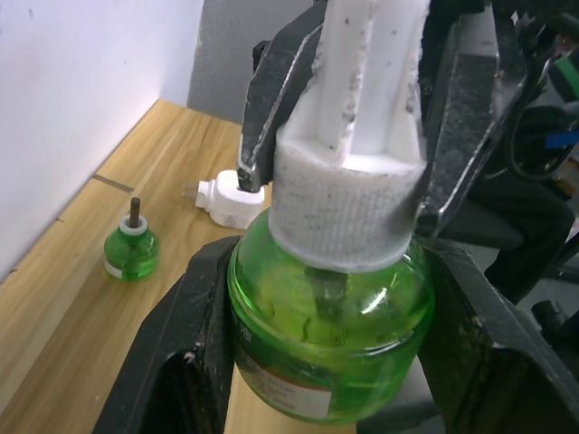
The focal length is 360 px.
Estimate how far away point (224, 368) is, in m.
0.068
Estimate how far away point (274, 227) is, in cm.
6.3
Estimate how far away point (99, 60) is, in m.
0.337
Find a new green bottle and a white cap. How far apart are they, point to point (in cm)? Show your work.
New green bottle: pixel (328, 341), depth ≈ 6.3 cm
White cap: pixel (348, 166), depth ≈ 5.3 cm
Gap in the image plane ≈ 2.9 cm
Depth gap = 6.3 - 5.3 = 1.0 cm
Straight-line distance = √(gap in the image plane² + depth gap²) = √(2.9² + 1.0²) = 3.1 cm
